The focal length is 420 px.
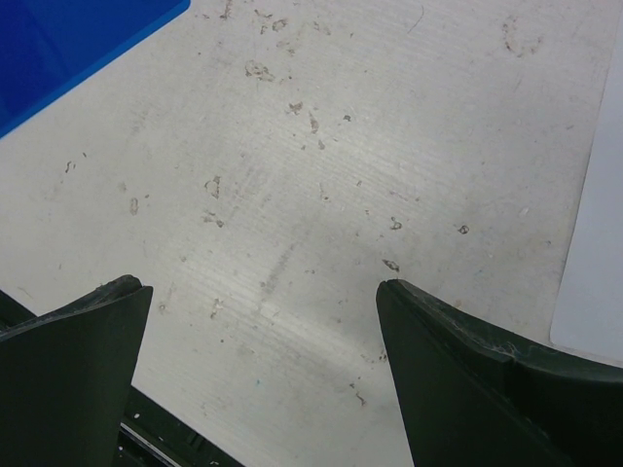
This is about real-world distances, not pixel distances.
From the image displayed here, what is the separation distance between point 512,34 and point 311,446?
0.879 feet

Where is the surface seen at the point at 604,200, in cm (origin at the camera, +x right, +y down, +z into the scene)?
(15.5, -1.7, 23.9)

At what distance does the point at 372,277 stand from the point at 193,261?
11.5 cm

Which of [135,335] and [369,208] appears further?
[369,208]

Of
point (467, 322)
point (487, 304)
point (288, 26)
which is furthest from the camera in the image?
point (288, 26)

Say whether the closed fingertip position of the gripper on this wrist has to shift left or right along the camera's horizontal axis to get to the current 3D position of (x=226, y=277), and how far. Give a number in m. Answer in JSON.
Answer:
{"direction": "left", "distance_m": 0.037}

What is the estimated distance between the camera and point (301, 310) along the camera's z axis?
26.2 centimetres

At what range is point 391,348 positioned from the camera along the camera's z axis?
0.138 metres

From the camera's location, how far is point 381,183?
25.7cm

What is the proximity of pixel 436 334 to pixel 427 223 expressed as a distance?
0.520ft

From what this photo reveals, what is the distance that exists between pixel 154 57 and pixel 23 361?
262 millimetres

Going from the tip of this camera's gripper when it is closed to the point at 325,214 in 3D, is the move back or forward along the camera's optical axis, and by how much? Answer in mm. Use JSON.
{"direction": "forward", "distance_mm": 113}

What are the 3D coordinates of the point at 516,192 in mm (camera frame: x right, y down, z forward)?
(113, -23, 246)

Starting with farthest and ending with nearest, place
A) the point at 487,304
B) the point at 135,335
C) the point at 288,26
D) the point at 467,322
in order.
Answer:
the point at 288,26
the point at 487,304
the point at 135,335
the point at 467,322

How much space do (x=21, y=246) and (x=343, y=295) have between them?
24.0 centimetres

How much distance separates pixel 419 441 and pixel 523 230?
16.8 cm

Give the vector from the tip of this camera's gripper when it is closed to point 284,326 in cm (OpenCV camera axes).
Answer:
(0.1, 4.0, 11.5)

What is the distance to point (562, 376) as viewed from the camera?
6.4 centimetres

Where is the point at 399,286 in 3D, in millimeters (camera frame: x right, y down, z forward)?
(27, 16, 134)

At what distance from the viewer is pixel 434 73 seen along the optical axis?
25.4 cm

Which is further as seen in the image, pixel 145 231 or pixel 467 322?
pixel 145 231

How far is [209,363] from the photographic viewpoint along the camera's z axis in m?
0.270

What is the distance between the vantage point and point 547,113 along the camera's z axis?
24.5 cm

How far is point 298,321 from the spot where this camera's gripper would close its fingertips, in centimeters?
12.0

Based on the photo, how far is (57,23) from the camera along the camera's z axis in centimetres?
29.5

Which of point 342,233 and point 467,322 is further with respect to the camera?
point 342,233

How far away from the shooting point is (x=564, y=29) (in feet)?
0.803
